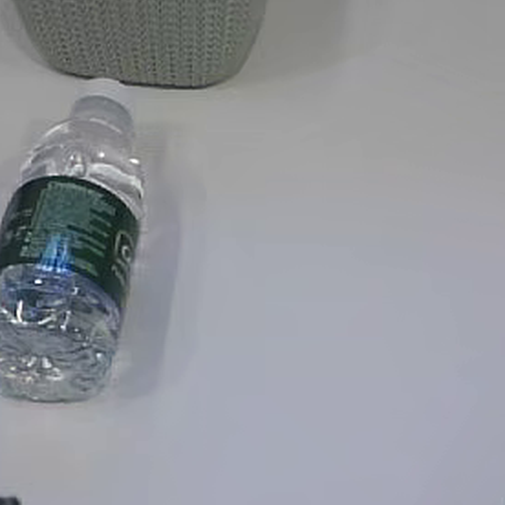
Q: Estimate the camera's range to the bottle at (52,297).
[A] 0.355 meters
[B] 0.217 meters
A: [A]
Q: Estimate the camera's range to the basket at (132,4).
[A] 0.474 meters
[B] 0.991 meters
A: [A]
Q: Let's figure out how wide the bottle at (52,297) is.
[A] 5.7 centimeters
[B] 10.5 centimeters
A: [A]
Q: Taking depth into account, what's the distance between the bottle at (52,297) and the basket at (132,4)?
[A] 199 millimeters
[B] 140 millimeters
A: [A]
